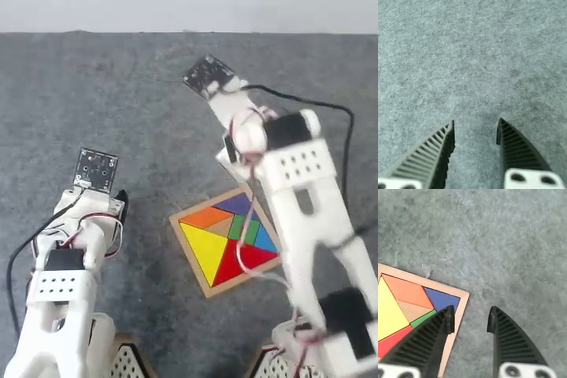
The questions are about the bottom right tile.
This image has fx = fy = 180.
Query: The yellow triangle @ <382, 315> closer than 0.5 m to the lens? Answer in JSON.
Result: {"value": true}
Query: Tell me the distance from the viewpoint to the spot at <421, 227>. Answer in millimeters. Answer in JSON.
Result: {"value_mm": 241}
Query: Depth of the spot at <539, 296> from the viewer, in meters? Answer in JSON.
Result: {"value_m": 0.28}
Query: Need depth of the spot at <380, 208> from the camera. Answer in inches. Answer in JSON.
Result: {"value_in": 9}
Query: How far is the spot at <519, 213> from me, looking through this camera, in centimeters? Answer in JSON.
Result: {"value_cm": 26}
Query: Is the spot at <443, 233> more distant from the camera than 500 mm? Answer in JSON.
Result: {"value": false}
